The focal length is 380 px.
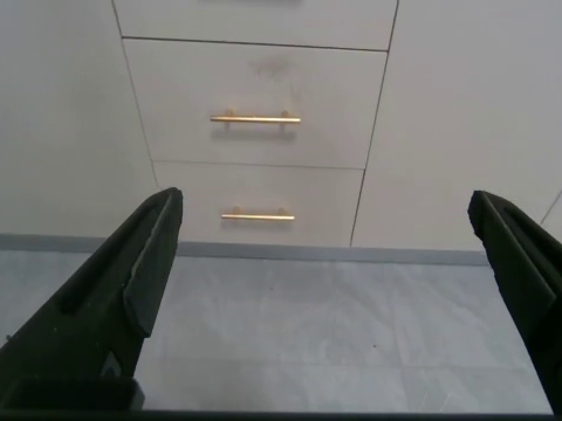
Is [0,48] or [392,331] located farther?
[392,331]

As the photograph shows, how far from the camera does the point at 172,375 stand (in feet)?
2.619

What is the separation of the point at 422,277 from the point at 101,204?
770mm

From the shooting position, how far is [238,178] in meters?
0.795

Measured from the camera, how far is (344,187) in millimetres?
815

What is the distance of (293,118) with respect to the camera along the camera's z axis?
2.253ft

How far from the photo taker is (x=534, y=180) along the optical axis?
80.1cm

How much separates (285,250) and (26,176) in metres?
0.585

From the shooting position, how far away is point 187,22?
0.582m

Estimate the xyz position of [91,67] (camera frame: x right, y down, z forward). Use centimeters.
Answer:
(-30.5, -23.3, 63.3)

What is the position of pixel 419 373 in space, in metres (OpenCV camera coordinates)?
(0.291, 0.342, 0.787)

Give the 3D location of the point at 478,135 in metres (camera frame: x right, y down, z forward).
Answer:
(0.382, -0.146, 0.720)

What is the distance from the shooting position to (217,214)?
2.859ft

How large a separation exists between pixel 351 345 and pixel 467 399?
0.252 metres

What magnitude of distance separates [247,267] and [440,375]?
502 mm

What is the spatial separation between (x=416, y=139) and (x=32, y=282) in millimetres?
957

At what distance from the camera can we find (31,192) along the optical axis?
33.30 inches

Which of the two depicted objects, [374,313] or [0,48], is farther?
[374,313]

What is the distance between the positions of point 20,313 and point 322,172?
758 mm

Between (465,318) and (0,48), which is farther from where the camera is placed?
(465,318)

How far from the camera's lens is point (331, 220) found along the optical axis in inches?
34.97
